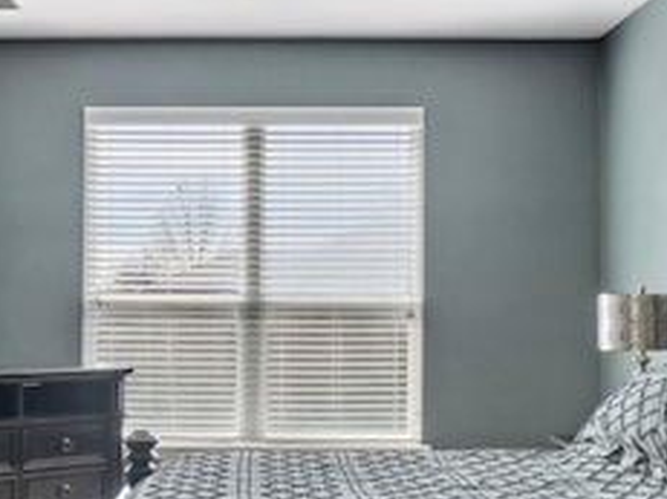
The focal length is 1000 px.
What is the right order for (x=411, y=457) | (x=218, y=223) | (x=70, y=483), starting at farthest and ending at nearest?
(x=218, y=223)
(x=70, y=483)
(x=411, y=457)

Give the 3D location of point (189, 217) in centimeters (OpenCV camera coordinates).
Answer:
(-79, -17, 537)

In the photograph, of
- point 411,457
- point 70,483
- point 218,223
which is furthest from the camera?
point 218,223

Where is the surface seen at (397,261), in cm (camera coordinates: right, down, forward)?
(33, 7, 543)

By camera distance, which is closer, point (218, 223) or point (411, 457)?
point (411, 457)

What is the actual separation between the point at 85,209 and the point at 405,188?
5.64 ft

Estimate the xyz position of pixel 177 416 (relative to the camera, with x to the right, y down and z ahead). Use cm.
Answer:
(-85, 91, 533)

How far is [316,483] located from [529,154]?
9.50ft

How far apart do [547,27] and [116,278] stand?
2.58 meters

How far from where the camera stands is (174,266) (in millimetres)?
5350

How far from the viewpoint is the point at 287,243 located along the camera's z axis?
5.40m

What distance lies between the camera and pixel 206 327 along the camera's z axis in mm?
5352

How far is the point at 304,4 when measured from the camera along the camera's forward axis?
4774mm

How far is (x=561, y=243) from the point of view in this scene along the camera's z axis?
545 centimetres

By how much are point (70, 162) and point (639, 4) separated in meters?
2.94

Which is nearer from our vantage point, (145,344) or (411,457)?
(411,457)

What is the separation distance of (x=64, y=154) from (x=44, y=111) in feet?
0.83

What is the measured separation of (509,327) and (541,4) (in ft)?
5.41

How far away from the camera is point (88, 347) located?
5.27 metres

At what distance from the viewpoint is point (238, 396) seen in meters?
5.35

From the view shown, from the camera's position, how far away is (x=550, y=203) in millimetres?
5455

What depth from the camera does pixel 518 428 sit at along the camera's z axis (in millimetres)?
5375
